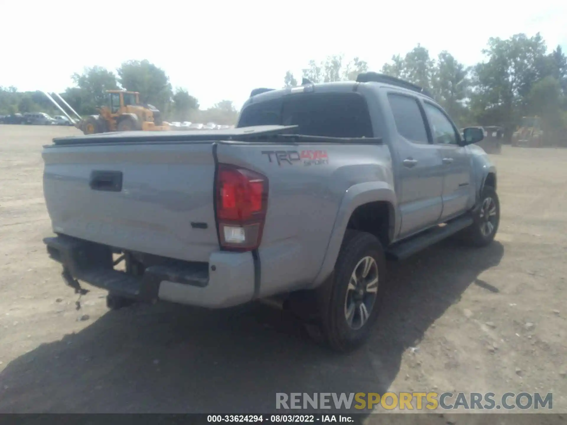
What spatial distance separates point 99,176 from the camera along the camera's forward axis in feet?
9.87

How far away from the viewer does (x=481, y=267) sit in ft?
17.9

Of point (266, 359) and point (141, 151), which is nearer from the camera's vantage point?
point (141, 151)

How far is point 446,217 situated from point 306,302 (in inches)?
106

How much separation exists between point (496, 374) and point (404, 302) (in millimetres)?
1274

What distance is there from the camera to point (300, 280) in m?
2.86

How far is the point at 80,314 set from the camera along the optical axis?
161 inches

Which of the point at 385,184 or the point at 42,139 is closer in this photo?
the point at 385,184

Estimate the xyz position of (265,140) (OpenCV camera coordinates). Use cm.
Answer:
(-10, -42, 270)

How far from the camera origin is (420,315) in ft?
13.6

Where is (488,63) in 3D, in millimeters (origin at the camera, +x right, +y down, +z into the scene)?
(24478, -17756, 55688)

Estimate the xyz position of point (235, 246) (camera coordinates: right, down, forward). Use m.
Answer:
(-0.26, 0.18, 2.52)

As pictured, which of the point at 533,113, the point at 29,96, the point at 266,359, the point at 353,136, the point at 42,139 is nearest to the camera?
the point at 266,359

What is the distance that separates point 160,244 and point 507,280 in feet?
12.7

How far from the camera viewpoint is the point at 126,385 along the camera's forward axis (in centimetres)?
306

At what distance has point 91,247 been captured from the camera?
3.27m

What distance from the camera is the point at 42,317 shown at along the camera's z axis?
4043mm

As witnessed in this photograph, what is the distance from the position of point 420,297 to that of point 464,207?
5.29 feet

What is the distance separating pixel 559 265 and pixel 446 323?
7.81ft

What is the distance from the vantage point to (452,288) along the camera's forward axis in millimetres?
4797

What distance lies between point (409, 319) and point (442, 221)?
1534 millimetres

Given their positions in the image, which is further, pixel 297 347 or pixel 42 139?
pixel 42 139

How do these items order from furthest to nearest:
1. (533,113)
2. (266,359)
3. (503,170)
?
(533,113)
(503,170)
(266,359)
